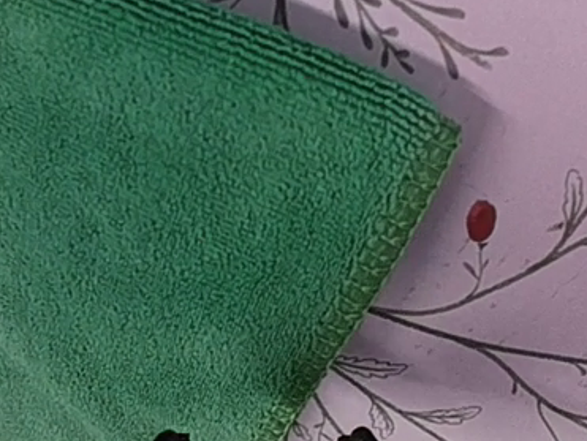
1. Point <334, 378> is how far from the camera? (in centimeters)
Somewhere near 11.6 cm.
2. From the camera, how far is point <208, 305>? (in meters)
The depth is 0.107 m.
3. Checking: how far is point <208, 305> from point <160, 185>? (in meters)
The distance is about 0.026 m.
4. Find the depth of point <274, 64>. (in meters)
I'd estimate 0.087 m.
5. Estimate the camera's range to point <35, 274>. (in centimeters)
It's roughly 11.4 cm from the lens.
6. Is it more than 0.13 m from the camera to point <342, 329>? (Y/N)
N
